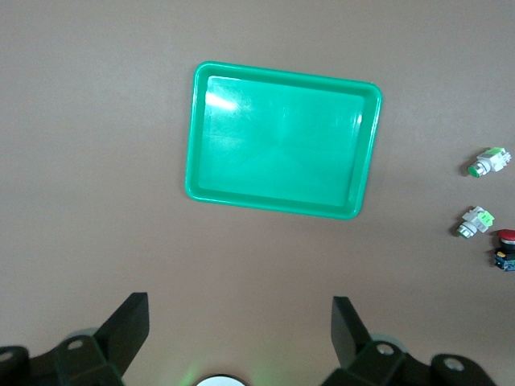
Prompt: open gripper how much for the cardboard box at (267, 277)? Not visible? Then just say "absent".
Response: absent

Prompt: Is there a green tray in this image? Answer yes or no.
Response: yes

